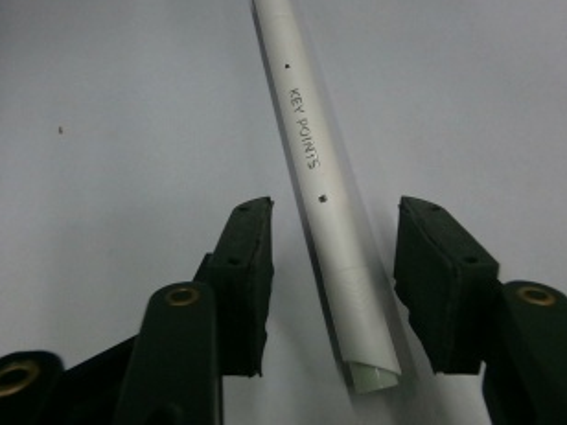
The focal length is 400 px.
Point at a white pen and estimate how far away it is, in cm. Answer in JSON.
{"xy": [365, 343], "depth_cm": 9.4}
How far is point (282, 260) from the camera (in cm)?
11.3
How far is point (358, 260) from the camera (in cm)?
10.2
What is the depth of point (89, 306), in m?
0.107
